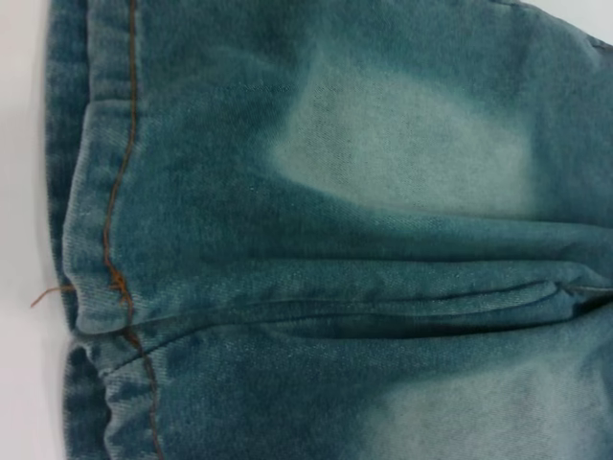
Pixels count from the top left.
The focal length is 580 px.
Could you estimate how far point 362,321 is from the camera? I need it in centimetres. Answer in a sentence.
That's 23.0 centimetres.

Of point 155,60 and point 58,308, which one is farther from the camera? Tell me briefly.
Point 155,60, by depth.

What is the direct line distance between point 112,192 and point 279,252? I need it in centimetres. Tell me briefly.
Roughly 6.6 centimetres.

Which sits in front relative to the camera, point 19,383 or point 279,252? Tell me briefly.
Going with point 19,383.

From this vantage point, how far off is point 112,192? I need it in centimetres. Tell me briefly.
Somewhere near 18.1 centimetres.

Straight-line distance, point 58,308 to point 19,383? I need it in centimetres. Tell me briefly.
2.4 centimetres

Estimate how far from the lens point 80,142 is. I need it in centimetres. Tell me briefly.
18.8 centimetres or so.

